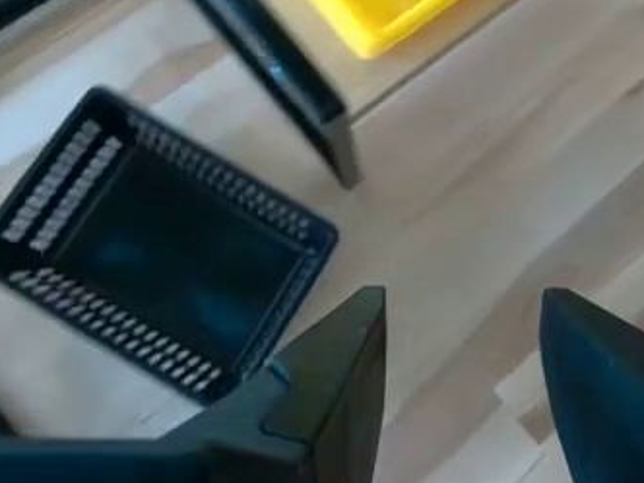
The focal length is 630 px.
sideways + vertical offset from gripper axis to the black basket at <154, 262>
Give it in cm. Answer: 16.7 cm left and 10.1 cm down
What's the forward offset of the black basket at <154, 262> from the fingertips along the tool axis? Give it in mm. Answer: 241 mm
